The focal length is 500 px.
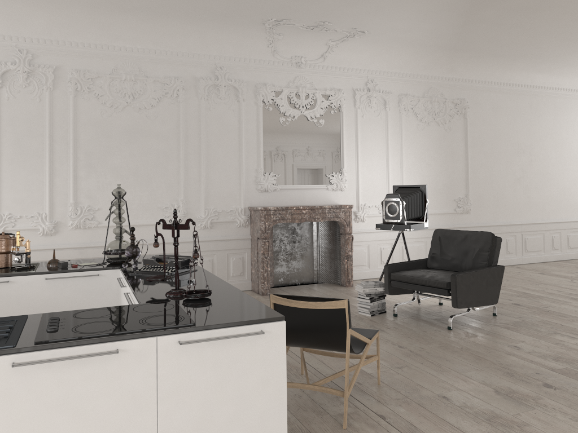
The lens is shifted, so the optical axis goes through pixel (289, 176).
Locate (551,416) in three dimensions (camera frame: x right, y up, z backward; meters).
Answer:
(1.67, -1.53, -3.17)

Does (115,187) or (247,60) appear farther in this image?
(247,60)

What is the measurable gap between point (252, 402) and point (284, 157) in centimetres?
564

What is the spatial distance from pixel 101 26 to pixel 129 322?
542 cm

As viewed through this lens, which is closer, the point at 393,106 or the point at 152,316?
the point at 152,316

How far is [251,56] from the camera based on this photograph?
751 cm

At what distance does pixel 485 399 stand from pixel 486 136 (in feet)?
22.0

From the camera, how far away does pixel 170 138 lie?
7.02 m

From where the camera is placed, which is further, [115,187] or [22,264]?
[115,187]

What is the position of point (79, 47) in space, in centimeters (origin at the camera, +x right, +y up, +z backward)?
(-277, 171, -658)

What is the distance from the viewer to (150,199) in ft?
22.6

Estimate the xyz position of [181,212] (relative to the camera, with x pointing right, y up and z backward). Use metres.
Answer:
(-1.51, -0.51, -7.01)

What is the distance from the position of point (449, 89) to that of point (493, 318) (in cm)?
468

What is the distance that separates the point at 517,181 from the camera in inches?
376

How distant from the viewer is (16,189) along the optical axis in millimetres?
6260

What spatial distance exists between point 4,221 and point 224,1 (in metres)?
3.86

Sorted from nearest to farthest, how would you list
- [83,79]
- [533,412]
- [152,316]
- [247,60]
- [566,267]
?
[152,316]
[533,412]
[83,79]
[247,60]
[566,267]

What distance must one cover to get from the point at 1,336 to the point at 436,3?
5994mm

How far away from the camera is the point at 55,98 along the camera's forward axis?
6468 millimetres

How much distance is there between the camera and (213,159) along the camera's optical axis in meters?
7.26

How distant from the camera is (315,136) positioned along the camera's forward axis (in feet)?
26.0

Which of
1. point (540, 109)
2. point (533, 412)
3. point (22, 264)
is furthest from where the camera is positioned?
point (540, 109)

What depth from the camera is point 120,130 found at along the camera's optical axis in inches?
267
